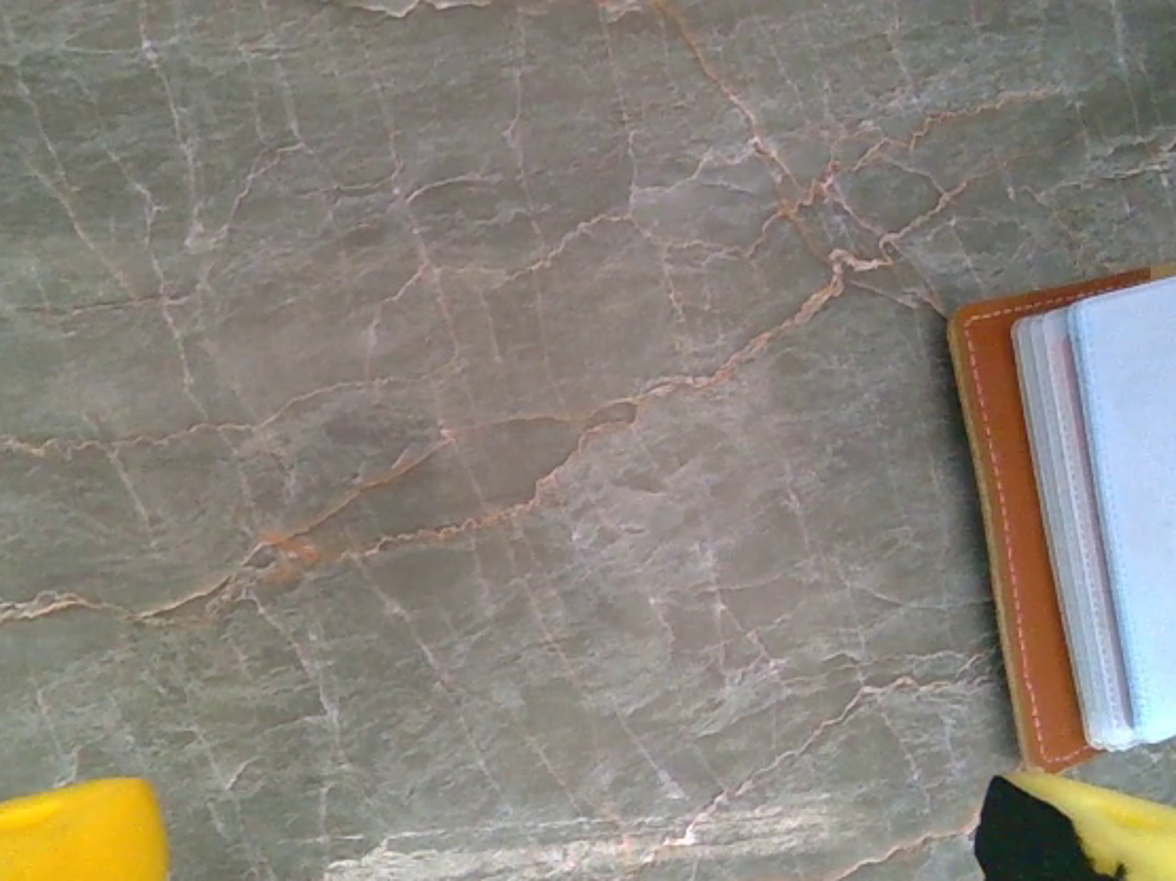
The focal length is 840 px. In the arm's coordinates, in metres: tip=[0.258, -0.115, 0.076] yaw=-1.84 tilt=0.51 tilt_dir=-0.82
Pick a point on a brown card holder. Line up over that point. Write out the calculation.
Brown card holder: pixel (1039, 668)
Going straight down, the gripper lands at: (471, 687)
Error right in the picture ≈ 0.121 m
Error up in the picture ≈ -0.004 m
Picture right, in the arm's axes = (cos(yaw), sin(yaw)) = (cos(-1.84), sin(-1.84)) = (-0.266, -0.964)
Picture up, in the arm's axes = (-sin(yaw), cos(yaw)) = (0.964, -0.266)
Move = error right × picture right + error up × picture up = 0.121 × (-0.266, -0.964) + (-0.004) × (0.964, -0.266) = (-0.036, -0.116) m
Goal = tip + move = (0.258, -0.115) + (-0.036, -0.116) = (0.222, -0.231) m
Distance to move = √((-0.036)² + (-0.116)²) = 0.121 m
Already lined up (within 0.02 m)? 0.121 ≥ 0.02, so no
